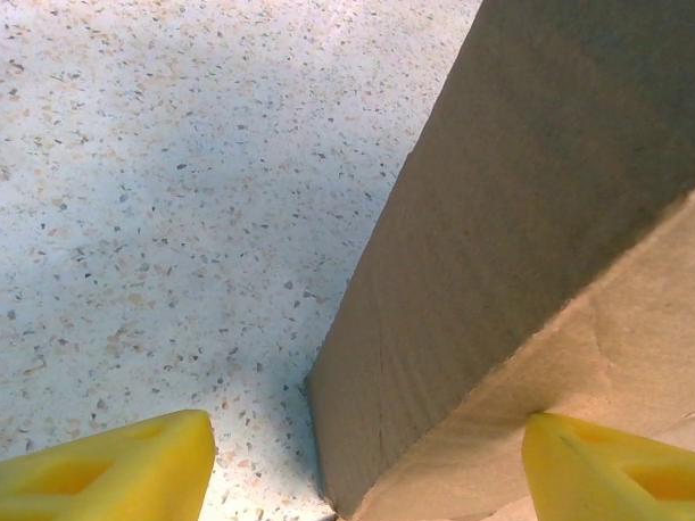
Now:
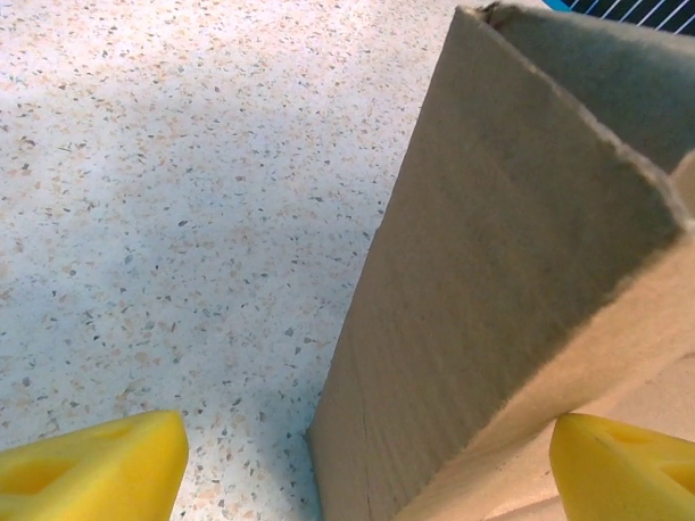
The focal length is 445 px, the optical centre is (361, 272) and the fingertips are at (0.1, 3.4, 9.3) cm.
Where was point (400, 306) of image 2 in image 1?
[437, 226]
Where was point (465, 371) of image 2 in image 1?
[520, 276]
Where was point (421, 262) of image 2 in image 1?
[469, 173]
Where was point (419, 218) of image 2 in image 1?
[467, 130]
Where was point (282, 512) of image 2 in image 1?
[277, 464]
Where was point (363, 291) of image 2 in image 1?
[388, 222]
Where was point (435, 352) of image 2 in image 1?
[480, 265]
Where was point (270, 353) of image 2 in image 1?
[268, 304]
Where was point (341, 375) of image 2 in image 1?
[354, 313]
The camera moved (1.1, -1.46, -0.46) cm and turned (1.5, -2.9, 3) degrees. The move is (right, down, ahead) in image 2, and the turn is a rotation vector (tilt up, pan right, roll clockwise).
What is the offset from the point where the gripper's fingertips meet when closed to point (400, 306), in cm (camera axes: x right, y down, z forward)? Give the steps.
Same point in image 1: (437, 226)
Lens distortion: small
Corrected for the turn = (437, 226) rotated by (-1.5, 2.9, -3) degrees = (458, 233)
Shift in y = 233 - 306 = -73 px
Pixels from centre = 233 - 272 = -39 px
Depth = (focal length * move down - pixels from centre * move ahead) / shift = (445 * (-1.46) - (-39) * (-0.46)) / (-73) = (-649.7 - 17.94) / (-73) = -667.64 / (-73) = 9.1 cm
Right of the camera = (x - centre x) * depth / focal length = (400 - 361) * 9.1 / 445 = 0.8 cm
Down from the camera = (y - centre y) * depth / focal length = (306 - 272) * 9.1 / 445 = 0.7 cm
Offset = (right, down, depth) - fingertips = (0.8, 0.7, 9.1) - (0.1, 3.4, 9.3) = (0.7, -2.7, -0.2) cm
Between the fingers? no
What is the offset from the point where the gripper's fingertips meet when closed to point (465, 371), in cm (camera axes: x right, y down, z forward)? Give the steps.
Same point in image 1: (520, 276)
Lens distortion: small
Corrected for the turn = (520, 276) rotated by (-1.5, 2.9, -3) degrees = (546, 279)
Shift in y = 279 - 371 = -92 px
Pixels from centre = 279 - 272 = 7 px
Depth = (focal length * move down - pixels from centre * move ahead) / shift = (445 * (-1.46) - 7 * (-0.46)) / (-92) = (-649.7 - (-3.22)) / (-92) = -646.48 / (-92) = 7.0 cm
Right of the camera = (x - centre x) * depth / focal length = (465 - 361) * 7.0 / 445 = 1.6 cm
Down from the camera = (y - centre y) * depth / focal length = (371 - 272) * 7.0 / 445 = 1.6 cm
Offset = (right, down, depth) - fingertips = (1.6, 1.6, 7.0) - (0.1, 3.4, 9.3) = (1.5, -1.8, -2.3) cm
Between the fingers? no
